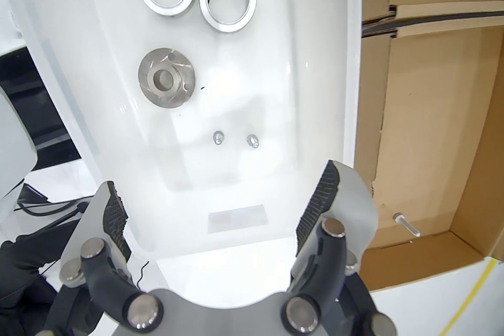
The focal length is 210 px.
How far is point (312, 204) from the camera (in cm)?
9.8
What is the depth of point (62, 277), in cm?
7.4
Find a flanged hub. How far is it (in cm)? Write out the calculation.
Location: (166, 77)
Opposite edges: (166, 48), (166, 107)
Size in pixels = 107 - 48 = 59 px
Actual size: about 5.5 cm
Depth = focal length * actual size / size in pixels = 210 * 5.5 / 59 = 19.6 cm
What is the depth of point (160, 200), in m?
0.281
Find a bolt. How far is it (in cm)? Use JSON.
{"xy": [405, 224], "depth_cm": 28.2}
